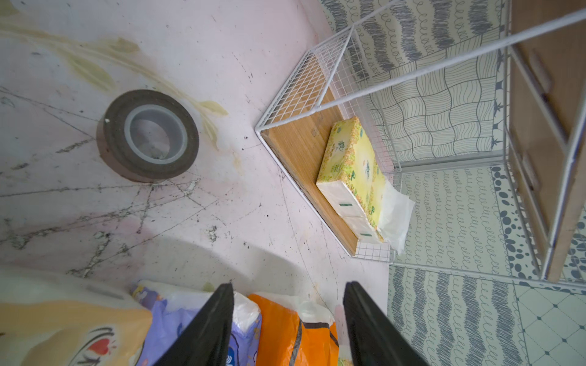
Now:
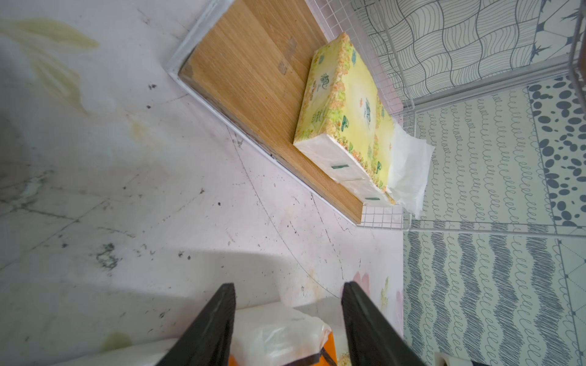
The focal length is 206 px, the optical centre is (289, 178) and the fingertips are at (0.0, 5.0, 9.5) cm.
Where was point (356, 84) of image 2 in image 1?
[361, 150]
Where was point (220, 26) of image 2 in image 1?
[284, 105]
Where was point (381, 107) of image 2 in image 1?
[376, 167]
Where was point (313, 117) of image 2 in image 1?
[332, 168]
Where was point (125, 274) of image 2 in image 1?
[218, 247]
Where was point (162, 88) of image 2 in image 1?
[250, 139]
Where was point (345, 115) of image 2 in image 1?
[353, 170]
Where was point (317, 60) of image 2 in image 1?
[336, 130]
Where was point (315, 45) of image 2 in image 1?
[334, 118]
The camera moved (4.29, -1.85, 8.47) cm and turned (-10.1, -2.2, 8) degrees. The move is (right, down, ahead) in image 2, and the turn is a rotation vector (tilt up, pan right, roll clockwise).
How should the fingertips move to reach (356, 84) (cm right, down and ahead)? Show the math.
Match in image 1: (361, 150)
Lens distortion: small, but non-square pixels can throw off triangulation
Depth by eye ≈ 21.4 cm
Right of the camera ≈ 7.0 cm
Down from the camera ≈ -9.2 cm
From the fingertips = (right, down, depth) - fingertips = (7.0, -9.2, 21.4) - (0.0, 5.0, 9.5) = (7.0, -14.2, 11.9) cm
Between the fingers? no
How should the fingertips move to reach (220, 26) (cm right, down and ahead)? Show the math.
Match in image 1: (284, 105)
Lens distortion: small
Corrected for the turn = (284, 105) rotated by (10.1, 2.2, -8) degrees = (278, 62)
Disparity in x = 278 - 220 = 58 px
Pixels from centre = 278 - 289 = -11 px
Depth = (focal length · move right - pixels from centre · move ahead) / disparity = (206 · 4.29 - (-11) · 8.47) / 58 = (883.74 - (-93.17)) / 58 = 976.91 / 58 = 16.8 cm
Right of the camera ≈ -5.6 cm
Down from the camera ≈ -11.6 cm
From the fingertips = (right, down, depth) - fingertips = (-5.6, -11.6, 16.8) - (0.0, 5.0, 9.5) = (-5.6, -16.6, 7.3) cm
Between the fingers? no
